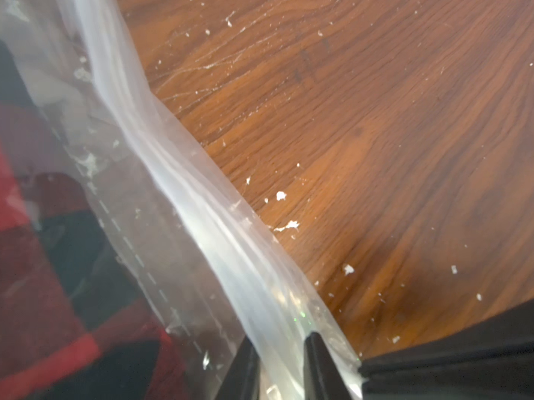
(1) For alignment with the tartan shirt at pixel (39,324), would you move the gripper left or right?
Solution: left
